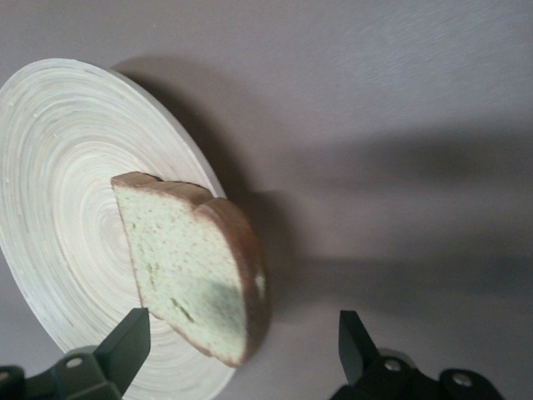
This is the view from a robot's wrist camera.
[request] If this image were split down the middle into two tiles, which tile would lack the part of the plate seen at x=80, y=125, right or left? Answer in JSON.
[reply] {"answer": "right"}
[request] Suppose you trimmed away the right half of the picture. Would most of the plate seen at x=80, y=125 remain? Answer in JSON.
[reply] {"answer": "yes"}
